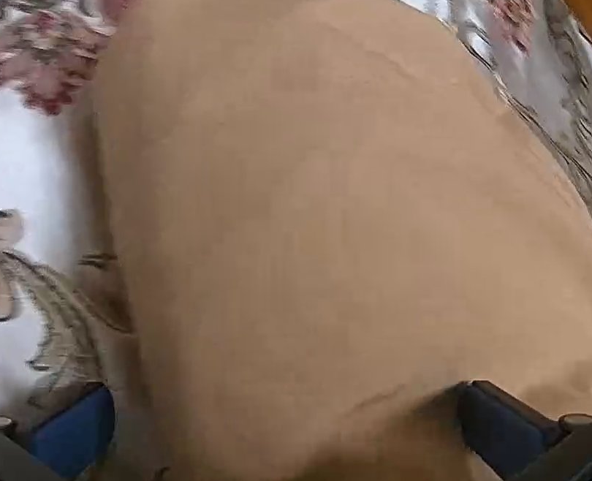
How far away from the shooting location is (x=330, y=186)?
0.152m

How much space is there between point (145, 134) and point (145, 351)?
0.066 m

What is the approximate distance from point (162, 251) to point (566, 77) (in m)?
0.449

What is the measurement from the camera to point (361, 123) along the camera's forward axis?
0.543ft

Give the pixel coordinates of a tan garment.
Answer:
[342, 220]

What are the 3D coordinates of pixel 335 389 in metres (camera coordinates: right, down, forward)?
(0.010, 0.037, 0.130)

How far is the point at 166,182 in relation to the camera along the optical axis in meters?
0.153

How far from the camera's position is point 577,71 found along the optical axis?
0.449 metres

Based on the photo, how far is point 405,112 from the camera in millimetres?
176

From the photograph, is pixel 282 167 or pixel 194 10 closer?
pixel 282 167

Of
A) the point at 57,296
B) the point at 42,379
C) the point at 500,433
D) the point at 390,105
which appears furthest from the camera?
the point at 390,105

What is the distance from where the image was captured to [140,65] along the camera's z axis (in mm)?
170

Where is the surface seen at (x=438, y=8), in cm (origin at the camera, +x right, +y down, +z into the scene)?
(10.0, -16.4, 34.9)

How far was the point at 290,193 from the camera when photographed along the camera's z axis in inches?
5.86

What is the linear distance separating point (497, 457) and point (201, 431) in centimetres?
7.3

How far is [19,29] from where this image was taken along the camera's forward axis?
0.653ft

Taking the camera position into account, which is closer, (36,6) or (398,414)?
(398,414)

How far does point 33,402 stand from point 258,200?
3.27 inches
